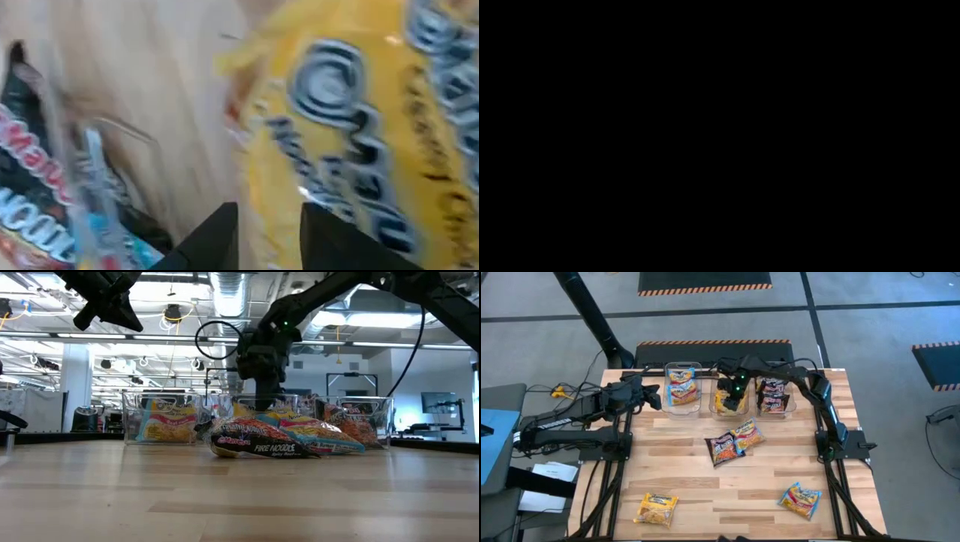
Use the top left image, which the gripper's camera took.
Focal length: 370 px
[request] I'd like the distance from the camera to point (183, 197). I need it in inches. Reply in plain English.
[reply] Somewhere near 8.3 inches.
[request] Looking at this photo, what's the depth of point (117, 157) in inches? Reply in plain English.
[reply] 8.6 inches or so.
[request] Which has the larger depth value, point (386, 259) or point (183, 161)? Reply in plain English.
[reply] Point (183, 161) is deeper.
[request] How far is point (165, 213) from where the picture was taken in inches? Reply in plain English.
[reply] I'd estimate 8.5 inches.
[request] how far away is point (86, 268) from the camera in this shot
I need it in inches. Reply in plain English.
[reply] I'd estimate 6.3 inches.
